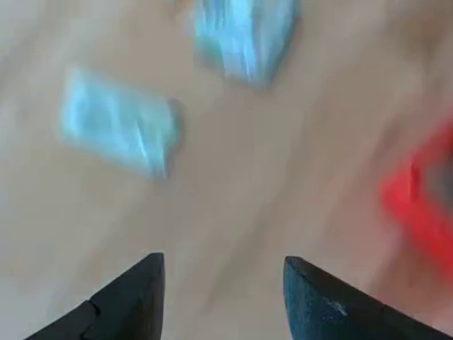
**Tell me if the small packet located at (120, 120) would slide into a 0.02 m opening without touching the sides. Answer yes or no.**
No

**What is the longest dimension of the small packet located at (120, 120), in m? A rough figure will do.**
0.06

